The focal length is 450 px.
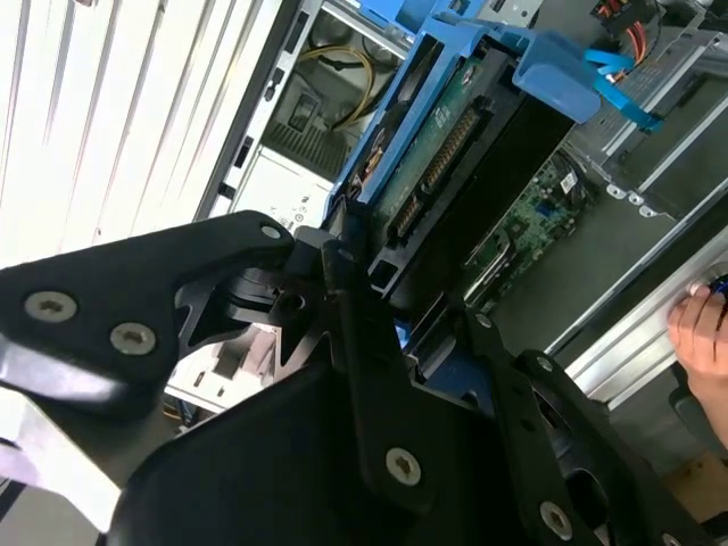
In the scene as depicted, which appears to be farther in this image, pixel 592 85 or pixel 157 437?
pixel 592 85

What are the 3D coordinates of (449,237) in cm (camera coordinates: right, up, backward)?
(2.5, 1.0, -13.0)

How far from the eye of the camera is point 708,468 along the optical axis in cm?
200.5

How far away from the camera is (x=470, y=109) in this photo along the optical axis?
115 millimetres

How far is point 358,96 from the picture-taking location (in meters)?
0.46

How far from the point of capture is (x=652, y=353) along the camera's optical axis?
24.90 inches

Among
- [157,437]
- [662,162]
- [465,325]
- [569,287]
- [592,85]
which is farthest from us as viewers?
[569,287]

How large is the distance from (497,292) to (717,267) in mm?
272

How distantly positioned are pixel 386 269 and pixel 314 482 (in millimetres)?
81

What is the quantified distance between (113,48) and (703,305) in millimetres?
731

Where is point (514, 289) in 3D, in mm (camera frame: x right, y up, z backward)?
(188, -23, -555)

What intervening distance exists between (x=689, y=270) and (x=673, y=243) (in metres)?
0.27

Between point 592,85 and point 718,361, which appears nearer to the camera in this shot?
point 592,85

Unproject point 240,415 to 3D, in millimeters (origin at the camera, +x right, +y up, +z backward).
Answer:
(-18, -22, -68)

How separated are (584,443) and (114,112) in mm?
553

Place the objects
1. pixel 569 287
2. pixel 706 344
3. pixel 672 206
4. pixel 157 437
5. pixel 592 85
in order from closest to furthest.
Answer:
pixel 157 437 < pixel 592 85 < pixel 672 206 < pixel 569 287 < pixel 706 344

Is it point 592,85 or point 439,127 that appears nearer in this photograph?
point 592,85

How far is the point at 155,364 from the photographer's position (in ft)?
0.21

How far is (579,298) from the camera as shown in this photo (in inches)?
16.51

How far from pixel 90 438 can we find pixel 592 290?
424mm

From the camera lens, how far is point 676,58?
323mm

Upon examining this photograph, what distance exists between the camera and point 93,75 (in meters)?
0.47

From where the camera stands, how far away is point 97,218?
0.57m
